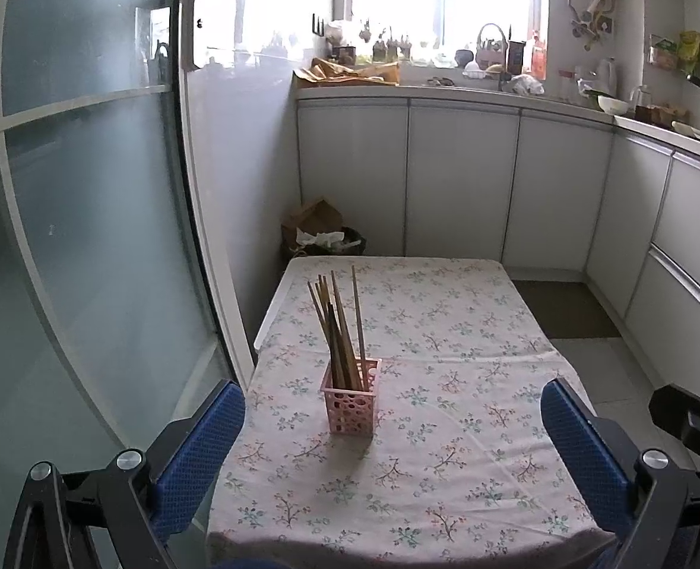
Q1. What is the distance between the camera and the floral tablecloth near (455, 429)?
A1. around 0.523 m

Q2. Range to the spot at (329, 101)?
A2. around 1.180 m

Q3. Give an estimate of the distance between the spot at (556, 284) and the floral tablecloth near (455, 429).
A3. around 1.170 m

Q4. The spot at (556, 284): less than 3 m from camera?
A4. yep

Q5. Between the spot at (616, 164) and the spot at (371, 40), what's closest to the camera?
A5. the spot at (616, 164)

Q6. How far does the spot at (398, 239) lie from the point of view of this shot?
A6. around 1.412 m

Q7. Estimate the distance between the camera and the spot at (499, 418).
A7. around 0.529 m

